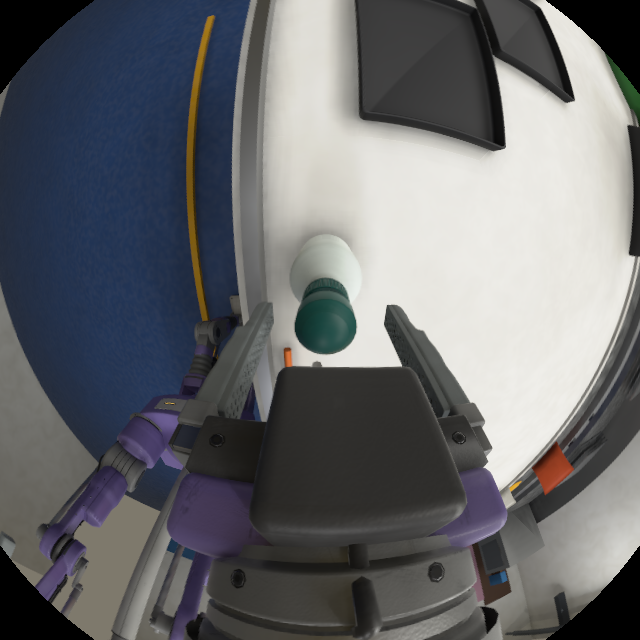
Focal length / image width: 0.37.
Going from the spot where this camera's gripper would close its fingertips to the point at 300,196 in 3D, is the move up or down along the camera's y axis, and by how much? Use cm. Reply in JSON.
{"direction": "up", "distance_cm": 14.4}

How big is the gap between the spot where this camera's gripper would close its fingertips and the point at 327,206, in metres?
0.162

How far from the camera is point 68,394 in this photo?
1985 mm

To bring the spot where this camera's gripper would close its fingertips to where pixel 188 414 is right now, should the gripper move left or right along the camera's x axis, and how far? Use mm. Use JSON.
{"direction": "left", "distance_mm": 52}

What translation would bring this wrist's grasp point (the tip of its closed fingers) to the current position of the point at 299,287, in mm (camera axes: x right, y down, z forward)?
(-24, -22, 24)

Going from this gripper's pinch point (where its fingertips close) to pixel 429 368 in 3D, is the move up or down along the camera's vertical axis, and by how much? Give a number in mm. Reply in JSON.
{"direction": "down", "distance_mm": 27}

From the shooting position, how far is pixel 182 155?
905mm

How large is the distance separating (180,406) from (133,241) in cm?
121.2

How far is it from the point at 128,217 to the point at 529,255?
181.1 cm

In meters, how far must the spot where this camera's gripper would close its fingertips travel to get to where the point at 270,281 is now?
0.162

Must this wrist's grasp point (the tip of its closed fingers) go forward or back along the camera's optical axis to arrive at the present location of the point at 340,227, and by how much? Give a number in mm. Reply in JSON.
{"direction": "forward", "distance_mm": 104}

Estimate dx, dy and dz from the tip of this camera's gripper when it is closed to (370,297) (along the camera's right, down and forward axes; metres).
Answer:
(0.061, -0.026, 0.144)

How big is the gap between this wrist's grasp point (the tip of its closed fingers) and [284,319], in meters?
0.171

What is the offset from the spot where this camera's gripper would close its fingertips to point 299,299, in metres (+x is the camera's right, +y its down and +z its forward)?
(-0.025, -0.013, 0.038)

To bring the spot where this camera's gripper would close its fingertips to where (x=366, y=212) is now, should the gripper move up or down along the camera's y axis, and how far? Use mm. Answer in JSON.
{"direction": "up", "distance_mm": 126}

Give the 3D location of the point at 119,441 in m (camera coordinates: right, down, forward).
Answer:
(-0.592, 0.359, 0.451)

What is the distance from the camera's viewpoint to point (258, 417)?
171.4 cm

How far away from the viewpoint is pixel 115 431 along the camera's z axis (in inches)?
85.53

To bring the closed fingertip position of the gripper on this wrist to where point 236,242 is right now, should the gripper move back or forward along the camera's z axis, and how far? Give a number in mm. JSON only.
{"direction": "forward", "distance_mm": 101}

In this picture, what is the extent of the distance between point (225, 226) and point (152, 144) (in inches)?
29.84
